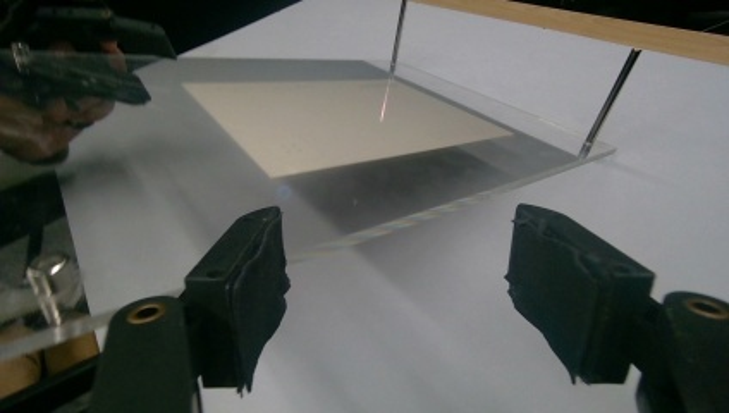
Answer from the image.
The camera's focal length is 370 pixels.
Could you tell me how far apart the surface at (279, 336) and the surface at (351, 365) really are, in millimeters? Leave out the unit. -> 46
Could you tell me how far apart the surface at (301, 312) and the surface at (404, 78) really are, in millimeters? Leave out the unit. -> 265
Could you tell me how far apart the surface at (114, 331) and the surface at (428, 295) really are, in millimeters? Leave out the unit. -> 176
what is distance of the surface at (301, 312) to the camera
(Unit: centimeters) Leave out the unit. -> 22.1
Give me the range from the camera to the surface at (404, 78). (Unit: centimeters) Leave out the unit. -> 38.2
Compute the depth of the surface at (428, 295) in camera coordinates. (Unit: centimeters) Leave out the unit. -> 21.5
